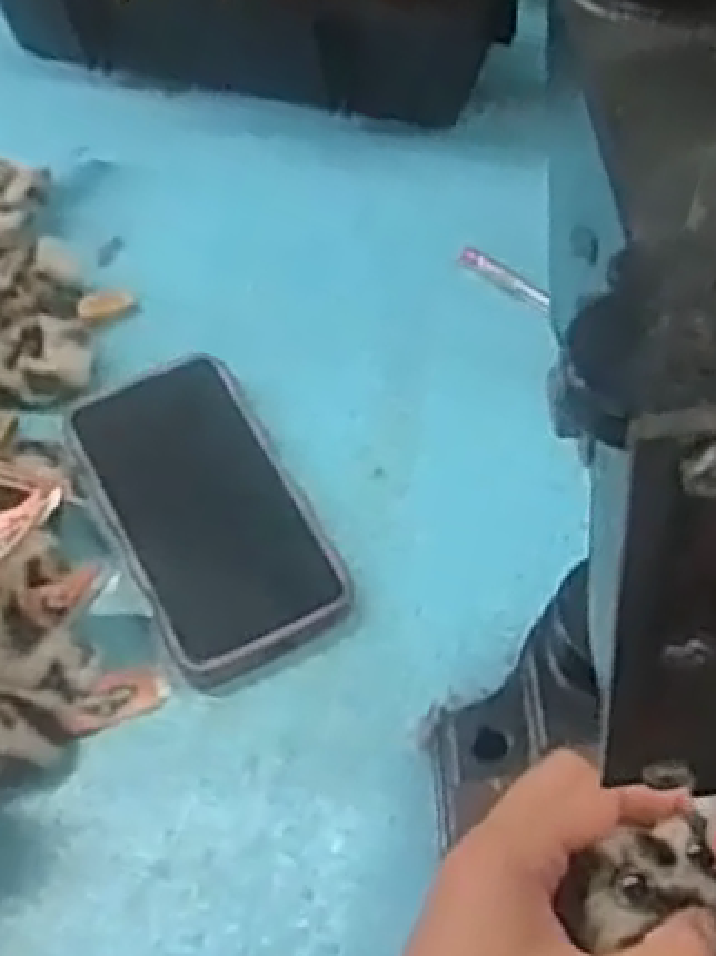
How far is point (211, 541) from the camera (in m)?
0.60
